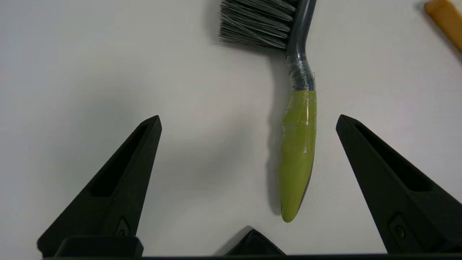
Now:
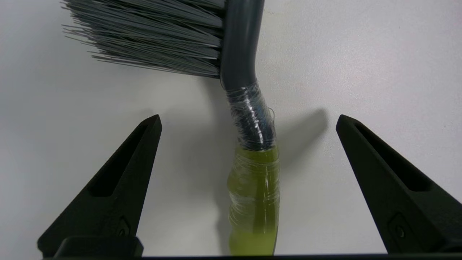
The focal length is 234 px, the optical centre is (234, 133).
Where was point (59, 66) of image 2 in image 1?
[180, 50]
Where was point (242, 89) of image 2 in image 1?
[298, 55]
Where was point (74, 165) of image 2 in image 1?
[173, 114]
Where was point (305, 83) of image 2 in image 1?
[330, 67]
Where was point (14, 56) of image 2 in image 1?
[156, 44]
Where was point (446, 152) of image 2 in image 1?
[426, 118]
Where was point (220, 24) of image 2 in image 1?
[290, 20]
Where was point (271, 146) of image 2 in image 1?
[312, 90]
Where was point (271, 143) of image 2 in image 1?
[312, 89]
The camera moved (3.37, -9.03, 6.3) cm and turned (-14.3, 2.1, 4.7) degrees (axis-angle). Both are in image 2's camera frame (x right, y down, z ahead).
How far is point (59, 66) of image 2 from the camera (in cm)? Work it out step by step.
In image 1: (180, 50)
Lens distortion: small
Corrected for the turn = (180, 50) rotated by (14.3, -2.1, -4.7) degrees = (153, -19)
Disparity in x = 153 − 59 = 94 px
Pixels from centre = 153 − 234 = -81 px
Depth = (focal length × move right − pixels from centre × move ahead) / disparity = (234 × 3.37 − (-81) × 6.3) / 94 = (788.58 − (-510.3)) / 94 = 1298.88 / 94 = 13.8 cm
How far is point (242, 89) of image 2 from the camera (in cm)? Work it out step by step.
In image 1: (298, 55)
Lens distortion: small
Corrected for the turn = (298, 55) rotated by (14.3, -2.1, -4.7) degrees = (287, -22)
Disparity in y = -22 − 89 = -111 px
Pixels from centre = -22 − 133 = -155 px
Depth = (focal length × move down − pixels from centre × move ahead) / disparity = (234 × (-9.03) − (-155) × 6.3) / (-111) = (-2113.02 − (-976.5)) / (-111) = -1136.52 / (-111) = 10.2 cm
